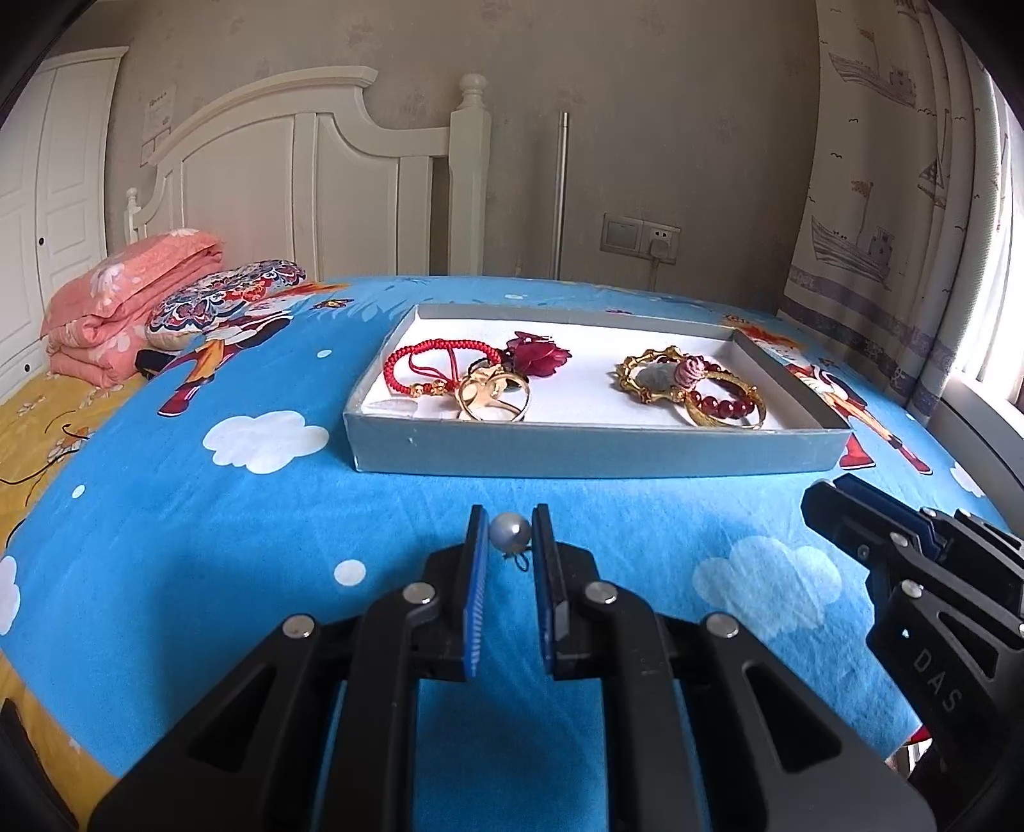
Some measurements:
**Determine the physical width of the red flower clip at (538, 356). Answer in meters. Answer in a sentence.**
A gripper closing on the red flower clip at (538, 356) needs an opening of about 0.040 m.

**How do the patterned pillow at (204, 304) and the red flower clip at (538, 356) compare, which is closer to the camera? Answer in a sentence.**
In the depth comparison of the patterned pillow at (204, 304) and the red flower clip at (538, 356), the closer one is the red flower clip.

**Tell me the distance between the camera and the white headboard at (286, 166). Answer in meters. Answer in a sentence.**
The distance between the lens and the white headboard at (286, 166) is 0.743 m.

